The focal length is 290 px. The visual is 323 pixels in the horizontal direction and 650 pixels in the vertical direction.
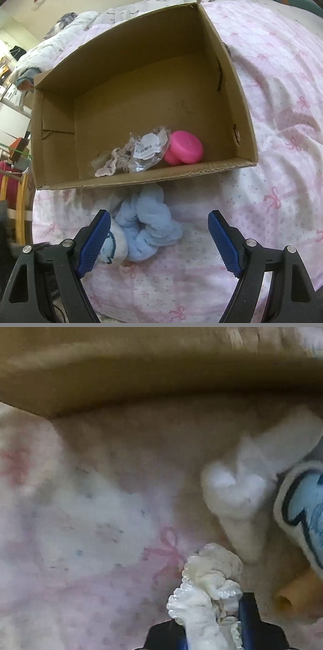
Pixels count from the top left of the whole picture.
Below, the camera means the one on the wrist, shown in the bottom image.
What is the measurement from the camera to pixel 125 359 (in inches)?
3.04

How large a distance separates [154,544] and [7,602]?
0.258 feet

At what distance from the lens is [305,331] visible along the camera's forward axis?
152 mm

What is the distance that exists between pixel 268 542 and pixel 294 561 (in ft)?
0.06

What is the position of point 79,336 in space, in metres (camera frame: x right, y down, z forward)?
(-0.053, -0.093, 0.156)

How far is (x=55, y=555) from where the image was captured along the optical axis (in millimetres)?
126

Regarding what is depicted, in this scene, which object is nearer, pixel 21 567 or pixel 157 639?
pixel 157 639

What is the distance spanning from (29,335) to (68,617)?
137mm

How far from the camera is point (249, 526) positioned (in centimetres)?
12.3

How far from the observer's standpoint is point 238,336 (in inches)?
5.90

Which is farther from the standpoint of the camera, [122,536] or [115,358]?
[122,536]

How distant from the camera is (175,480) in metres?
0.14

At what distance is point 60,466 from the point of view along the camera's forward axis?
0.14 metres

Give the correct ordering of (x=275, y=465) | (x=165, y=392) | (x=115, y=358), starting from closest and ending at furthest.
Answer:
(x=115, y=358) → (x=275, y=465) → (x=165, y=392)

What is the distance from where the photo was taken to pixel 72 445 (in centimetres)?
14.0

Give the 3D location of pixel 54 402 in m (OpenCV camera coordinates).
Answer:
(-0.047, -0.038, 0.116)
